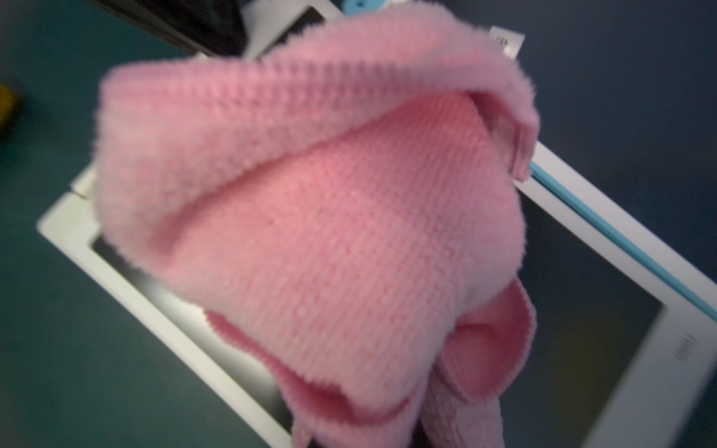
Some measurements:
Between point x=234, y=360 and point x=651, y=64, the one that lies farther from the camera is point x=651, y=64.
Point x=58, y=276 and point x=627, y=326 sit about 246 mm from each other.
The estimated depth of point x=627, y=326 from the camera is 108 mm.
